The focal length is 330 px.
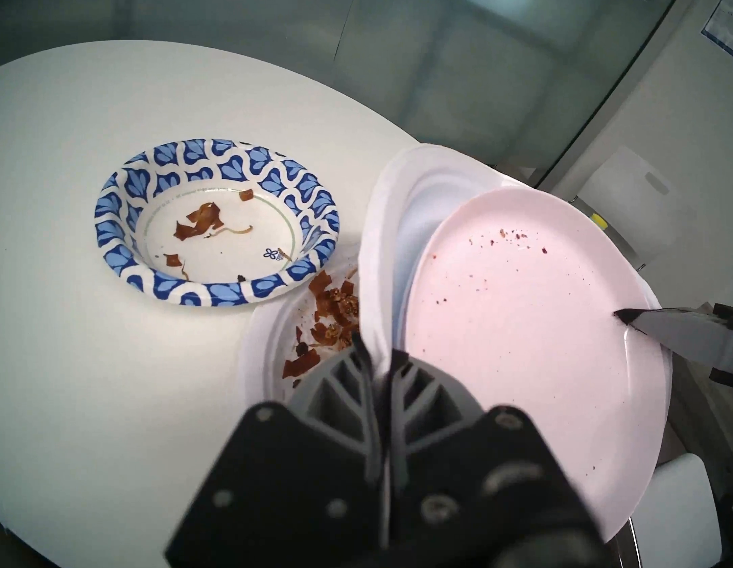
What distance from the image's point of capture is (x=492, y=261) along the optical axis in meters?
0.172

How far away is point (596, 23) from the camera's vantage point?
0.867 m

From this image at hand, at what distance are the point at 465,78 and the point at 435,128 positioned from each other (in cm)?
18.2

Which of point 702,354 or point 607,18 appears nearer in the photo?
point 702,354

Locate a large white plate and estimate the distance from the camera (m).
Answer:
(268,350), 0.229 m

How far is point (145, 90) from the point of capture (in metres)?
0.371

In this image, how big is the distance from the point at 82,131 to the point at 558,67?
1.352 metres

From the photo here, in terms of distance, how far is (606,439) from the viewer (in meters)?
0.156

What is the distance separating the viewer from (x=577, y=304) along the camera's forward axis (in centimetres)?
18.4

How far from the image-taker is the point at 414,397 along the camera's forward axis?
9.6cm

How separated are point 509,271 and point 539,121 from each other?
1.380 meters

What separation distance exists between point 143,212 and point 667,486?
1238 millimetres

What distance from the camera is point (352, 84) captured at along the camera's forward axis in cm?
78.9

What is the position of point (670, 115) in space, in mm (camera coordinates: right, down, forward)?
(1272, -693, 1059)

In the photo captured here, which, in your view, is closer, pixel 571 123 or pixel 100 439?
pixel 100 439

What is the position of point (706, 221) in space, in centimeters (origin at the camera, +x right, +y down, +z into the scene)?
(139.4, -24.1, 105.2)

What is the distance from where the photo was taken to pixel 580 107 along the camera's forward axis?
1.241 meters

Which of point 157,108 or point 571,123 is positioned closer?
point 157,108
